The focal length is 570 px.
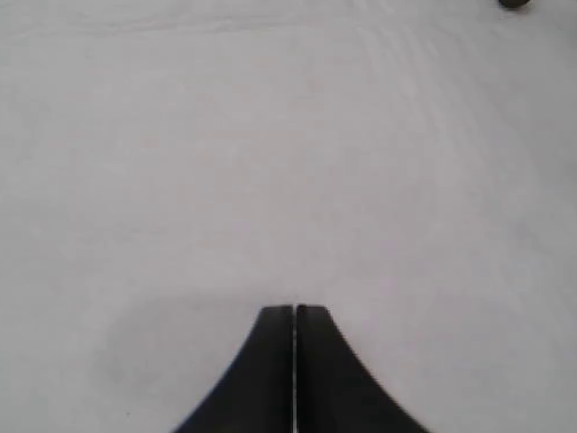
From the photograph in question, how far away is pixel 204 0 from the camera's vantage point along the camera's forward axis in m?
0.315

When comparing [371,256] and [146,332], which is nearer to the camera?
[146,332]

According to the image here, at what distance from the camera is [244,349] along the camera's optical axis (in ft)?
0.316

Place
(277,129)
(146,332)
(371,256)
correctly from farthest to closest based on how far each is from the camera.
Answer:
1. (277,129)
2. (371,256)
3. (146,332)

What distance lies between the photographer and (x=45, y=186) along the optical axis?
0.240m

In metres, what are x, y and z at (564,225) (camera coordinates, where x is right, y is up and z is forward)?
(0.122, -0.004, 0.253)

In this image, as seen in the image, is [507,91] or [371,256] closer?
[371,256]

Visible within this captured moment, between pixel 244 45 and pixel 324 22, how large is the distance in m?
0.050

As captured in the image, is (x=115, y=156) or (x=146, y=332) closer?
(x=146, y=332)

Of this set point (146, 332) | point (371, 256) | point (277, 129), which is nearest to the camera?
point (146, 332)

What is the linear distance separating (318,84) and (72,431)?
0.190 meters

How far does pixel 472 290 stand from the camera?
231 millimetres

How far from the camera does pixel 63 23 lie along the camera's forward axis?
11.56 inches

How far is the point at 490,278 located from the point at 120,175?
0.533ft

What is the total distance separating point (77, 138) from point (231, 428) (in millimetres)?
211

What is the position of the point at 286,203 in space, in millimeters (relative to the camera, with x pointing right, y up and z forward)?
(-1, 6, 246)

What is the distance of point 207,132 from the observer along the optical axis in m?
0.264

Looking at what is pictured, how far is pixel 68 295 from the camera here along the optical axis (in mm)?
215

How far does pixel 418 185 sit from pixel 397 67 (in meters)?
0.078

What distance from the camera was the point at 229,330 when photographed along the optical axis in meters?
0.213

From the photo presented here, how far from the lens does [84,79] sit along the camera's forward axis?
274 mm

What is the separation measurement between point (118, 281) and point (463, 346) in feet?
0.439

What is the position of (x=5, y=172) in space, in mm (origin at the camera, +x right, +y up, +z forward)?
(-120, 19, 242)
